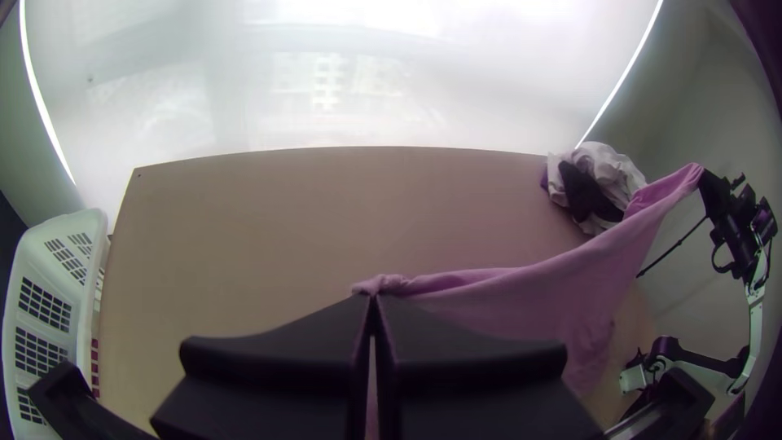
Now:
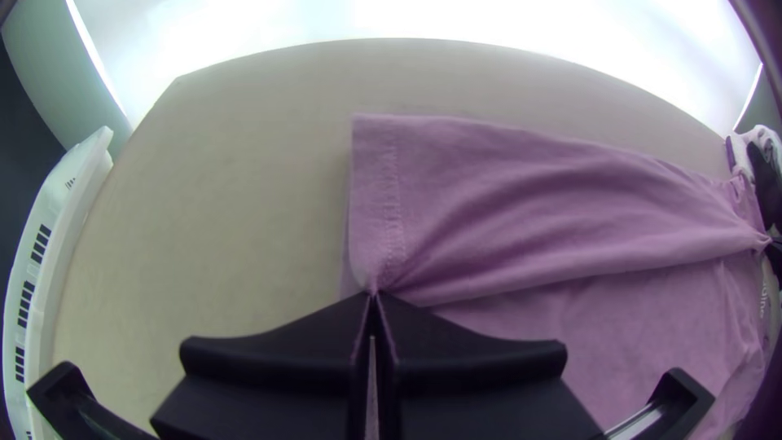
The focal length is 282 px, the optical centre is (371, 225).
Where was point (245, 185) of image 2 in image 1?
[212, 249]
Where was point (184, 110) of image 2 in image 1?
[157, 202]
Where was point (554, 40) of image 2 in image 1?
[383, 121]
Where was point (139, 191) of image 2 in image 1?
[149, 253]
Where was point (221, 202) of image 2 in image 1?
[203, 258]
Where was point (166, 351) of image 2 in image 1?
[193, 321]
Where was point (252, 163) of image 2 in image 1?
[212, 239]
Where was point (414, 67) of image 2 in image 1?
[280, 177]
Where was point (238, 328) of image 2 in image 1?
[224, 304]
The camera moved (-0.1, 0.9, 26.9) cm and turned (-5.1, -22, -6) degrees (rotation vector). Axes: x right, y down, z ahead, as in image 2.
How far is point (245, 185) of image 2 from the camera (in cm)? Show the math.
Match in image 1: (212, 249)
Lens distortion: too large to triangulate
Depth by eye ~ 16.7 cm
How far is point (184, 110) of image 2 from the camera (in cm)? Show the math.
Match in image 1: (157, 202)
Lens distortion: too large to triangulate
Depth by eye ~ 23.1 cm
